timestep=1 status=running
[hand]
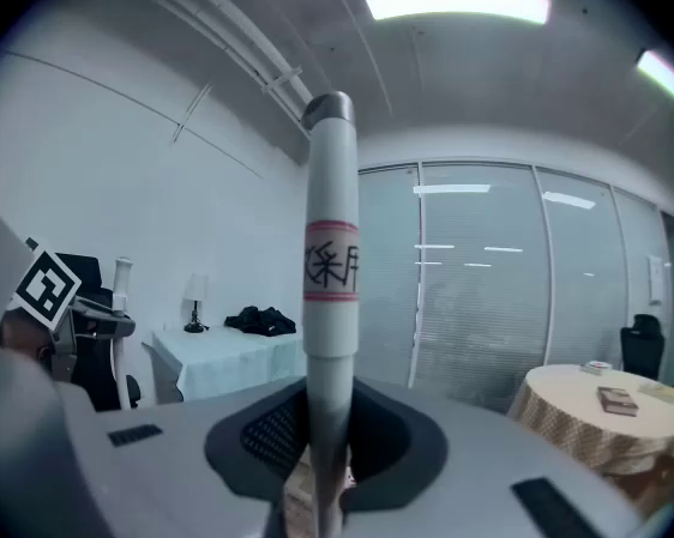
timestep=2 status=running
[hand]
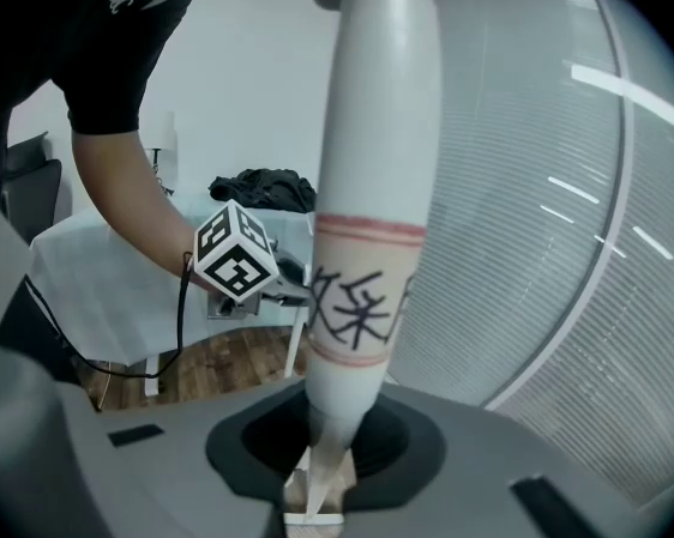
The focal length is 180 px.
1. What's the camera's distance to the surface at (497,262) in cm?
49 cm or so.
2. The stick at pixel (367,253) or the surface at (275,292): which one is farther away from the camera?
It would be the surface at (275,292).
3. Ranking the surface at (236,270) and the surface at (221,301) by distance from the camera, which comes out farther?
The farther one is the surface at (221,301).
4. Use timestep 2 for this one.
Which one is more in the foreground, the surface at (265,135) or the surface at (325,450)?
The surface at (325,450), by the look of it.
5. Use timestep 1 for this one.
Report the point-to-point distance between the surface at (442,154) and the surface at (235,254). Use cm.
That's roughly 201 cm.
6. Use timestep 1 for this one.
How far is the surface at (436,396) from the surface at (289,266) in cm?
The distance is about 178 cm.
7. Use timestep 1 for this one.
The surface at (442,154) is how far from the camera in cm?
Around 139 cm.
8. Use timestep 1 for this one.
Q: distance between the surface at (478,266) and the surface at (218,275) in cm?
Looks like 196 cm.
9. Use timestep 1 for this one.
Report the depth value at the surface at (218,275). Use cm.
120 cm or so.
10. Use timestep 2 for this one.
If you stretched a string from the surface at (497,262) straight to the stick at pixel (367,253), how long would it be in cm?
I'd say 69 cm.
